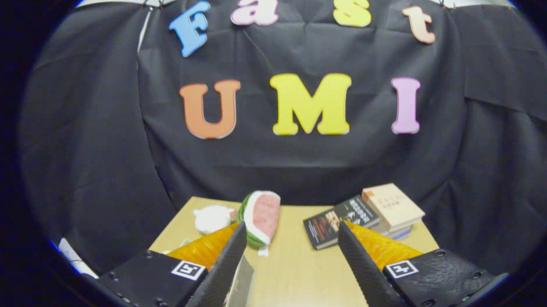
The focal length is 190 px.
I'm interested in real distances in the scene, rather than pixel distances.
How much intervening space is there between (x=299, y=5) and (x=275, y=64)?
0.40 m

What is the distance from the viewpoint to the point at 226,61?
79.6 centimetres

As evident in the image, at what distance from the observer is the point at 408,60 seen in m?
0.62

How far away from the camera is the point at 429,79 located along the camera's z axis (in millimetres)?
610

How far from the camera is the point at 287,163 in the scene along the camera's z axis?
899 mm

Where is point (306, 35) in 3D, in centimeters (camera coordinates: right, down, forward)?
(12.9, -62.3, 68.4)

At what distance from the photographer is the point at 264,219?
2.128ft

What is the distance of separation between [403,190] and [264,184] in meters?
0.77

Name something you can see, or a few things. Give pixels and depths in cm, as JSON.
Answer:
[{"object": "dark book", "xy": [324, 228], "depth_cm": 61.9}, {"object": "white plush", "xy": [213, 219], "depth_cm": 67.1}, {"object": "light wooden table", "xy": [299, 280], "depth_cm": 46.0}, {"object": "watermelon-slice toy", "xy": [263, 217], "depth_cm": 65.2}]

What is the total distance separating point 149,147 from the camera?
98.5 cm

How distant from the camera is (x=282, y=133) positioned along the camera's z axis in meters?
0.86

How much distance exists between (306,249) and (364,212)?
10.39 inches

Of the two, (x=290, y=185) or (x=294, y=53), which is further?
(x=290, y=185)

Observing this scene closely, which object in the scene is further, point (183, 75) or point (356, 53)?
point (183, 75)

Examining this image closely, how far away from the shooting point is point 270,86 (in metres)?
0.80

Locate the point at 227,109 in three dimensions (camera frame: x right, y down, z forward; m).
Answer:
(-0.230, -0.240, 0.879)

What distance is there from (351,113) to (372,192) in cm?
41.4
